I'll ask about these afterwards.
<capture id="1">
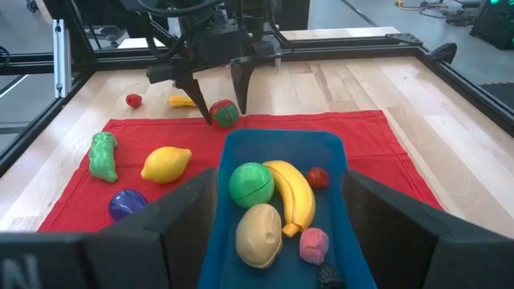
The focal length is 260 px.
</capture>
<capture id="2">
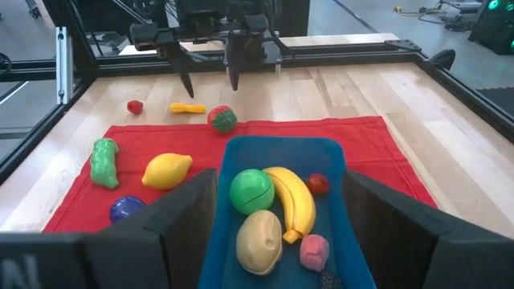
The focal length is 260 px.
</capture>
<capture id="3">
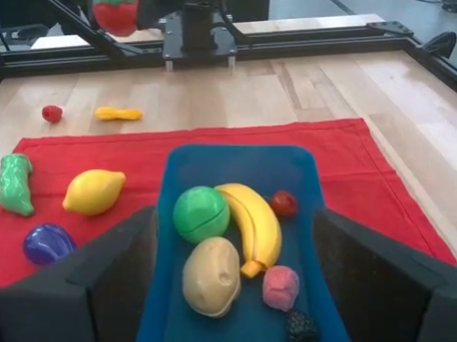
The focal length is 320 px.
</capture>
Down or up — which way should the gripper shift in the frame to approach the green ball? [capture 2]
down

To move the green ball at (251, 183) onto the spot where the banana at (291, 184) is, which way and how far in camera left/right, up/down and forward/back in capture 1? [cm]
right by 4.3 cm; down by 0.3 cm; forward by 1.3 cm

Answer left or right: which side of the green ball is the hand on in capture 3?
right

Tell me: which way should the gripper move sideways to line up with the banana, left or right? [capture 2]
right

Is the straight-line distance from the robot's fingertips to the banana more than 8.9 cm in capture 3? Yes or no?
yes

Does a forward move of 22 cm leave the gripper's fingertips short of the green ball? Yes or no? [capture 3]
no

